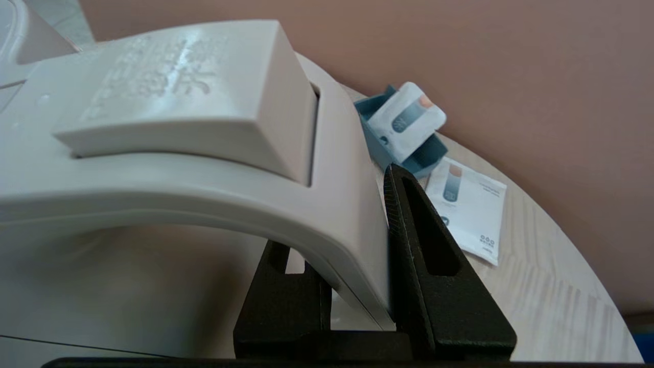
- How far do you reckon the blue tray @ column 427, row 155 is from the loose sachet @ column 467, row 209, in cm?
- About 7.8 centimeters.
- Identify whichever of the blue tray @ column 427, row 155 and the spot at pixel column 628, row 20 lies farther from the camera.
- The blue tray @ column 427, row 155.
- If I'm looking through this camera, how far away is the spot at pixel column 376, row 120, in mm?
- About 394 millimeters.
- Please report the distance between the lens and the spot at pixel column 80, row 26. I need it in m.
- About 0.529 meters.
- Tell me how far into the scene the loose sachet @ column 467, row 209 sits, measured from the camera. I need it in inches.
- About 15.0 inches.
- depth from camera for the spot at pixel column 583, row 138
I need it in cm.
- About 36.6 centimeters.
